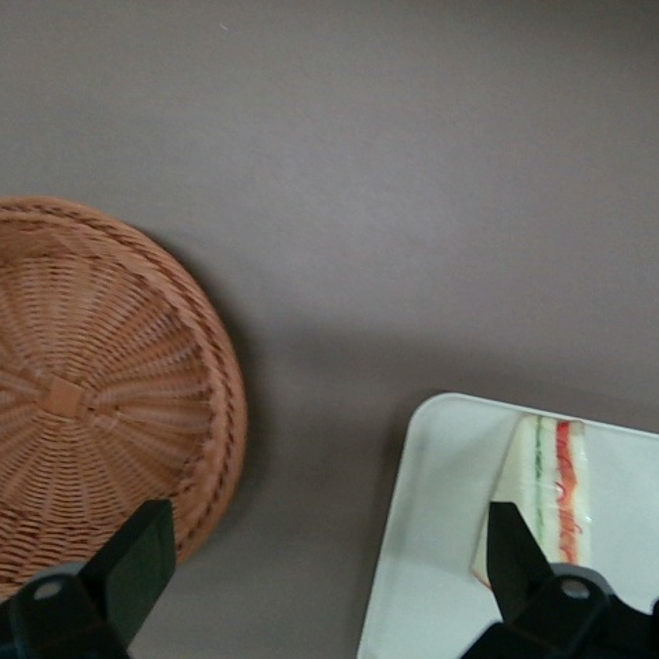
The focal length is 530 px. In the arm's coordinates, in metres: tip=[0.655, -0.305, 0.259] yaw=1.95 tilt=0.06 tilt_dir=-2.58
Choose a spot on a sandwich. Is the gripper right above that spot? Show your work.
Sandwich: at (549, 486)
Spot straight below the gripper: (361, 370)
Gap right in the picture ≈ 0.134 m
Gap up in the picture ≈ -0.077 m
Picture right, in the arm's axes = (cos(yaw), sin(yaw)) = (cos(1.95), sin(1.95)) = (-0.370, 0.929)
Picture up, in the arm's axes = (-sin(yaw), cos(yaw)) = (-0.929, -0.370)
Move = gap right × picture right + gap up × picture up = 0.134 × (-0.370, 0.929) + (-0.077) × (-0.929, -0.370) = (0.022, 0.153) m
New position = tip + move = (0.655, -0.305) + (0.022, 0.153) = (0.677, -0.152) m
Distance to move = √(0.022² + 0.153²) = 0.155 m
Lined up (within 0.02 m)? 0.155 ≥ 0.02, so no
